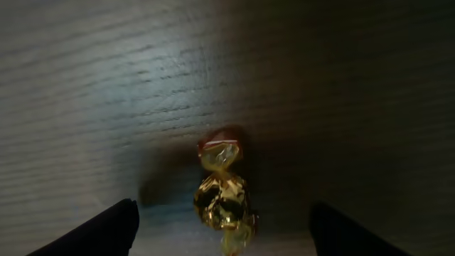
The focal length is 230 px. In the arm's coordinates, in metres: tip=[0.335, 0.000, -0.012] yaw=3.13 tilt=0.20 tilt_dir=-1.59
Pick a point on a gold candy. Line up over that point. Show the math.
Gold candy: at (222, 192)
Where the gripper would land: (226, 201)
Error right in the image ≈ -0.002 m
Error up in the image ≈ 0.011 m
Image right, in the arm's axes = (cos(yaw), sin(yaw)) = (cos(3.13), sin(3.13)) = (-1.000, 0.012)
Image up, in the arm's axes = (-sin(yaw), cos(yaw)) = (-0.012, -1.000)
Move = error right × image right + error up × image up = -0.002 × (-1.000, 0.012) + 0.011 × (-0.012, -1.000) = (0.002, -0.011) m
New position = tip + move = (0.335, 0.000) + (0.002, -0.011) = (0.337, -0.011) m
Length of the move = √(0.002² + (-0.011)²) = 0.011 m
Lined up to begin with (within 0.02 m)? 0.011 < 0.02, so yes
